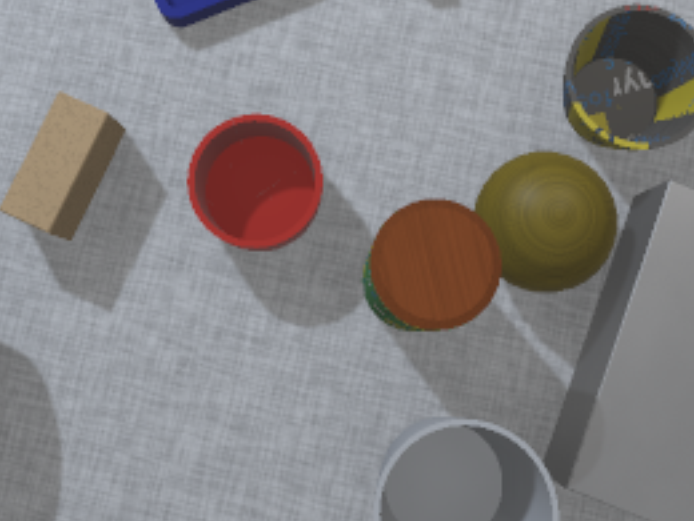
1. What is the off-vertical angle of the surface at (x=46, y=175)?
90°
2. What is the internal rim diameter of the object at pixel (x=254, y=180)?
6 centimetres
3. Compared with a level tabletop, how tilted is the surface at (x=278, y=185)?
0°
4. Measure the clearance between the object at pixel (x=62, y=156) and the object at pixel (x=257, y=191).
5 centimetres
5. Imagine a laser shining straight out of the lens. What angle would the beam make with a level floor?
86°
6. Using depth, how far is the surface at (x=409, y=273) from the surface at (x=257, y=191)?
15 centimetres
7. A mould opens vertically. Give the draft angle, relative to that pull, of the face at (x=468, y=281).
90°
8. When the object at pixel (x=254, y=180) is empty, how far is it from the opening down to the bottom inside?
3 centimetres
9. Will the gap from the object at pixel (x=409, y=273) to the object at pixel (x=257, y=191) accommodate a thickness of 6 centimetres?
nope
